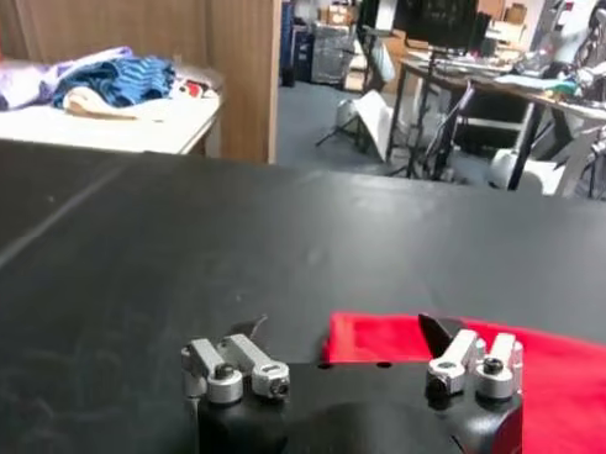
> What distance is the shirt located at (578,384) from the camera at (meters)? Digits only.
0.230
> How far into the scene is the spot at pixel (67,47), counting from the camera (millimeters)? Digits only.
1189
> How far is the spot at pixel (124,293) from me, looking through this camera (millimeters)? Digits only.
309
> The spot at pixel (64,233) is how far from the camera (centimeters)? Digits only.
37.3
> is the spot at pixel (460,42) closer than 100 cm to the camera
No.
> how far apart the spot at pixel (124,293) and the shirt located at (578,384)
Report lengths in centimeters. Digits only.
31.0
